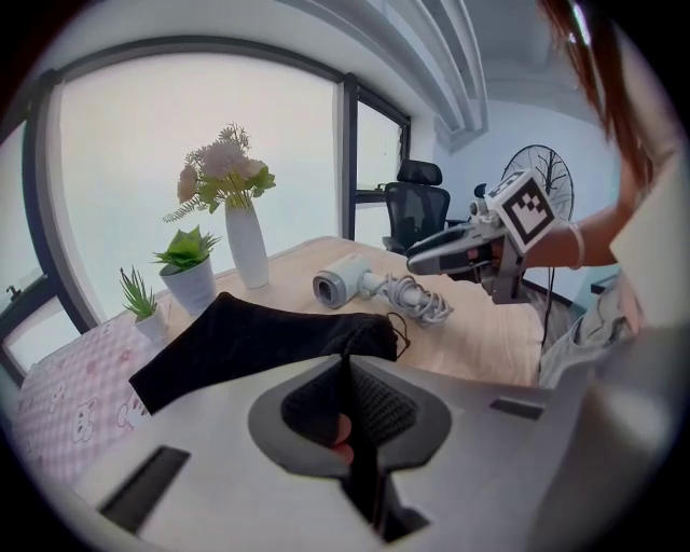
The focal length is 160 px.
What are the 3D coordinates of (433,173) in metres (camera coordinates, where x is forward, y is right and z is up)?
(1.029, 0.674, 0.778)

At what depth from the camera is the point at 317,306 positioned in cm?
30.4

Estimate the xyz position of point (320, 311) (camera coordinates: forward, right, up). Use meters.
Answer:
(0.294, -0.046, -0.067)

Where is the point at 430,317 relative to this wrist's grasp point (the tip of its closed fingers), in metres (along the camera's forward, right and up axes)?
(0.122, 0.125, -0.013)

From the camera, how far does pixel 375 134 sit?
3.755 feet

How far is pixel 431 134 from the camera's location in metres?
1.255

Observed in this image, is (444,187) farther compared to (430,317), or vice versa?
(444,187)

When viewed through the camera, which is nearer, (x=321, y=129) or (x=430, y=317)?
(x=430, y=317)

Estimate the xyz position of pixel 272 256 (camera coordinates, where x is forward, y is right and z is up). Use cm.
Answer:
(52.1, -24.8, 6.4)

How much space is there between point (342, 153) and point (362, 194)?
1.193 ft

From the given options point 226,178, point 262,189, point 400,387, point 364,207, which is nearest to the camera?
point 400,387

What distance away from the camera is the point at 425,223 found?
45.84 inches

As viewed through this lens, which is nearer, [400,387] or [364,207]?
[400,387]

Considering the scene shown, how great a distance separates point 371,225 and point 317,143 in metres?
0.845

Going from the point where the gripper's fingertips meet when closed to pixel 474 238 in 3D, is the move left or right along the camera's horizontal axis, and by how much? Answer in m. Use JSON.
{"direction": "right", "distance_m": 0.146}

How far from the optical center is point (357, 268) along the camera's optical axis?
0.307 meters

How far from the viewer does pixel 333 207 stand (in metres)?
1.171

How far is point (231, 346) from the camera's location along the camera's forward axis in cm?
20.9

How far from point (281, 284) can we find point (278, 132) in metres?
0.907

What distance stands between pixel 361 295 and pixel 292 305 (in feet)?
0.451

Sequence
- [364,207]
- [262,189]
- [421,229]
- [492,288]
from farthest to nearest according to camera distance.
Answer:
1. [364,207]
2. [421,229]
3. [262,189]
4. [492,288]

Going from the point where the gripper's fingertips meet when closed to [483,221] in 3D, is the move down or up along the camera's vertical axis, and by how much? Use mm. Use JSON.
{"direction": "up", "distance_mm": 118}

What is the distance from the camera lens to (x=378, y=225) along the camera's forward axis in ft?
5.235

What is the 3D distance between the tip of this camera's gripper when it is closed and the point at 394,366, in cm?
3.2

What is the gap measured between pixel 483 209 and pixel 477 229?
1.14 inches

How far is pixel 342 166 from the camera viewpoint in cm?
102.3

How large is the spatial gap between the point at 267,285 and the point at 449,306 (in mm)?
375
